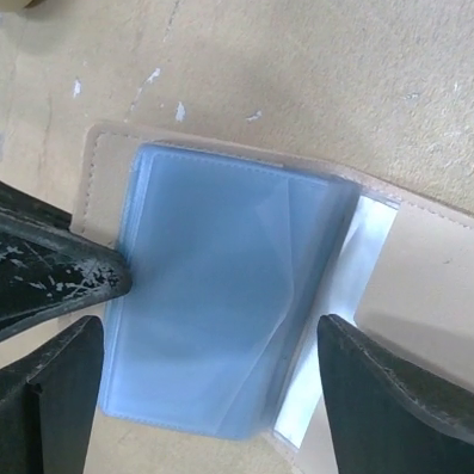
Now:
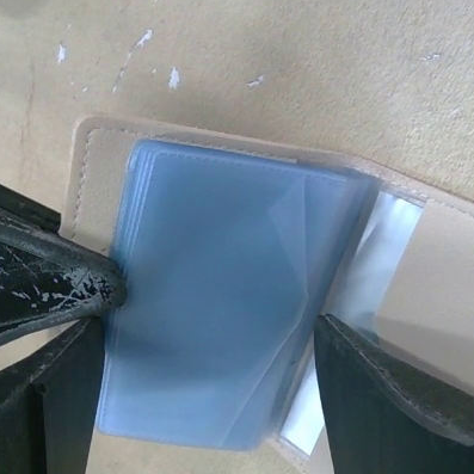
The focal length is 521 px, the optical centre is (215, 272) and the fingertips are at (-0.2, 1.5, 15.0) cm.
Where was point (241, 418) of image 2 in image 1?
[234, 406]
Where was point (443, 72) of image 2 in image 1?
[421, 110]
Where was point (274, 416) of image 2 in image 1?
[266, 410]
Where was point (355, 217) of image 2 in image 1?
[339, 220]
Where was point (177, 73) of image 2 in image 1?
[183, 107]
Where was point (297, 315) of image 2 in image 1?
[285, 306]
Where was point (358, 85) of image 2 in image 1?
[347, 120]
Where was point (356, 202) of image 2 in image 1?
[339, 205]
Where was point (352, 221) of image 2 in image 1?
[337, 223]
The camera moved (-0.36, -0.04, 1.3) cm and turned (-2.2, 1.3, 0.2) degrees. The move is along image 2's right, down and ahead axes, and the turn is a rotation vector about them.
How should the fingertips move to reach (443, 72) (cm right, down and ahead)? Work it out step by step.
Same point in image 1: (421, 110)
Lens distortion: small
With the camera's turn undone = (421, 110) rotated by (2.2, -1.3, -0.2) degrees = (409, 89)
Parallax in x = 409 - 443 = -34 px
Pixels from centre = 409 - 215 = 194 px
Depth = (focal length · move right - pixels from centre · move ahead) / parallax = (521 · (-0.36) - 194 · 1.3) / (-34) = (-187.56 - 252.2) / (-34) = -439.76 / (-34) = 12.9 cm
Right of the camera = (x - centre x) · depth / focal length = (443 - 215) · 12.9 / 521 = 5.6 cm
Down from the camera = (y - centre y) · depth / focal length = (72 - 272) · 12.9 / 521 = -5.0 cm
Offset = (right, down, depth) - fingertips = (5.6, -5.0, 12.9) - (-0.2, 1.5, 15.0) = (5.8, -6.5, -2.1) cm
Between the fingers? no
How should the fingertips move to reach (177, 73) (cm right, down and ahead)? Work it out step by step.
Same point in image 1: (183, 107)
Lens distortion: small
With the camera's turn undone = (183, 107) rotated by (2.2, -1.3, -0.2) degrees = (170, 85)
Parallax in y = 85 - 73 = 12 px
Pixels from centre = 85 - 272 = -187 px
Depth = (focal length · move down - pixels from centre · move ahead) / parallax = (521 · (-0.04) - (-187) · 1.3) / 12 = (-20.84 - (-243.1)) / 12 = 222.26 / 12 = 18.5 cm
Right of the camera = (x - centre x) · depth / focal length = (177 - 215) · 18.5 / 521 = -1.3 cm
Down from the camera = (y - centre y) · depth / focal length = (73 - 272) · 18.5 / 521 = -7.1 cm
Offset = (right, down, depth) - fingertips = (-1.3, -7.1, 18.5) - (-0.2, 1.5, 15.0) = (-1.1, -8.6, 3.5) cm
Between the fingers? no
